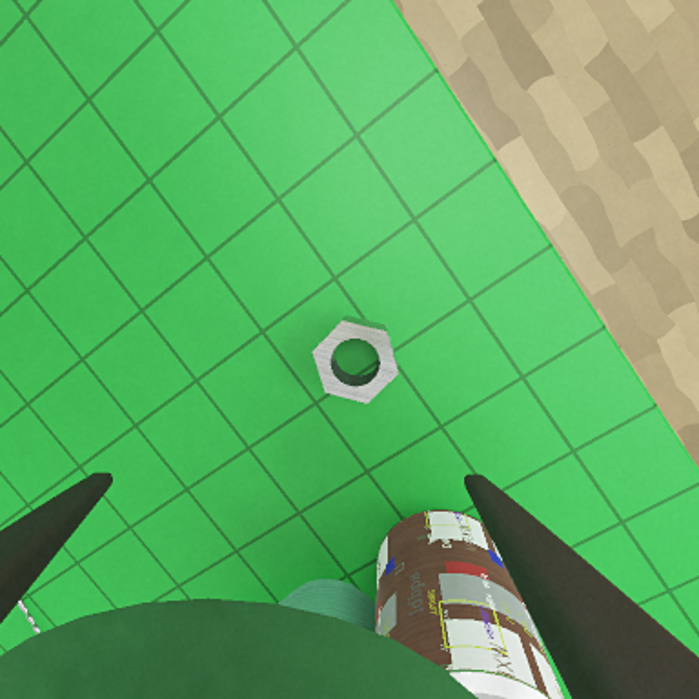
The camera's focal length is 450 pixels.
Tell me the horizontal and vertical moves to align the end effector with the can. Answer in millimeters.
The offset is 64 millimetres right and 88 millimetres down.
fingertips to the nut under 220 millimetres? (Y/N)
Y
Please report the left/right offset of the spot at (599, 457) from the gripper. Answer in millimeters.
For the spot at (599, 457): 155 millimetres right.
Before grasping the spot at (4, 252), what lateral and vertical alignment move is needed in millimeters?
Shift 176 millimetres left and 49 millimetres up.
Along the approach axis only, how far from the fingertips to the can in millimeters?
Something like 49 millimetres.
